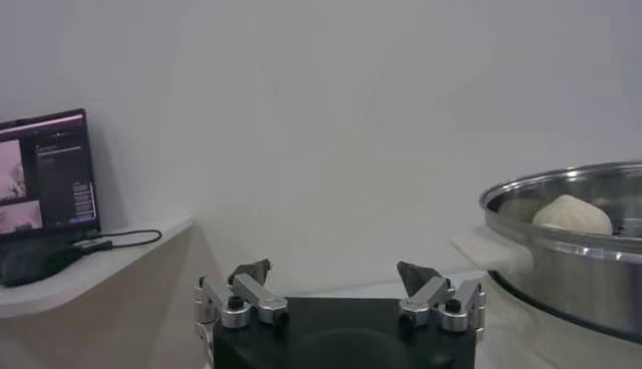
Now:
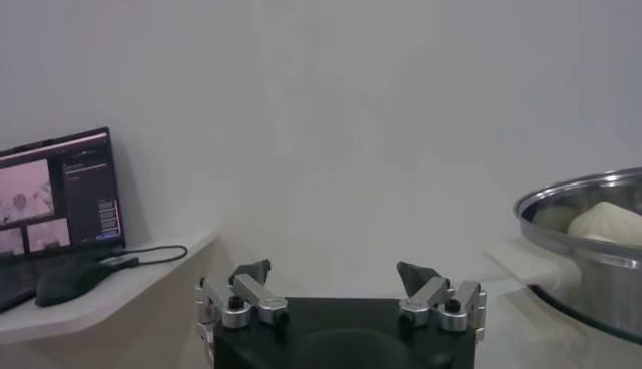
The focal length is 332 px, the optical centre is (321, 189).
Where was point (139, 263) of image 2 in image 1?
[112, 246]
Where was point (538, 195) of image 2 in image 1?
[504, 187]
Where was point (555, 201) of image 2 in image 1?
[520, 193]
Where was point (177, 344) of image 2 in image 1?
[152, 330]
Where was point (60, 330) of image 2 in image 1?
[25, 310]
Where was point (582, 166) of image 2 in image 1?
[553, 163]
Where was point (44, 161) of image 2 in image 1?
[16, 142]
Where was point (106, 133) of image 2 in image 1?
[82, 115]
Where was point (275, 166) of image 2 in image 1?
[255, 154]
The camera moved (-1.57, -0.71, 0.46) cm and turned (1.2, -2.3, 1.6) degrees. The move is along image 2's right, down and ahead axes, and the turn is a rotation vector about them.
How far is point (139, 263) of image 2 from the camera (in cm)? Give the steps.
In image 1: (112, 246)
Lens distortion: small
Corrected for the turn = (112, 246) rotated by (-1.2, 2.3, -1.6) degrees = (131, 257)
Parallax in x = 131 - 139 = -8 px, too small to triangulate
Depth by eye ≈ 50.7 cm
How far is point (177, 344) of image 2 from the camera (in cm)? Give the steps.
In image 1: (152, 330)
Lens distortion: small
Corrected for the turn = (152, 330) rotated by (-1.2, 2.3, -1.6) degrees = (171, 340)
Parallax in x = 171 - 177 = -6 px, too small to triangulate
Depth by eye ≈ 71.6 cm
